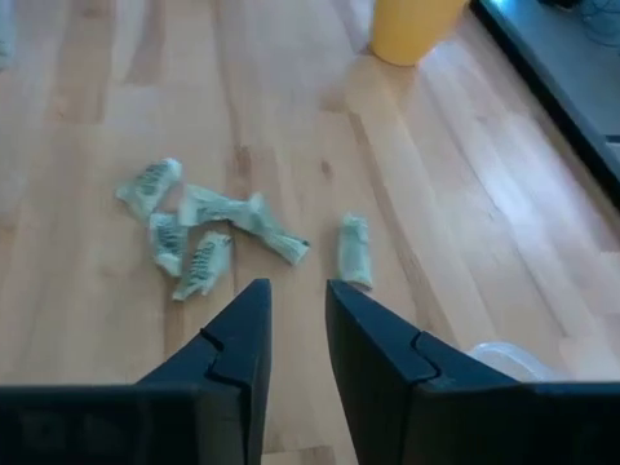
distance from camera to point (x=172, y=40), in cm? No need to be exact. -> Approximately 38 centimetres.
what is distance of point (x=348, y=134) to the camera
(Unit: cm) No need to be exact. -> The depth is 37 centimetres.
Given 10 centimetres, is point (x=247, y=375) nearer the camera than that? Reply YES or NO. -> YES
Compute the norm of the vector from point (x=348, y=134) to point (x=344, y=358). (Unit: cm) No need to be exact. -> 30 centimetres
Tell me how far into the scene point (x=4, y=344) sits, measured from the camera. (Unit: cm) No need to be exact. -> 20 centimetres from the camera.
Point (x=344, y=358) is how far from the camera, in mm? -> Around 93 millimetres.
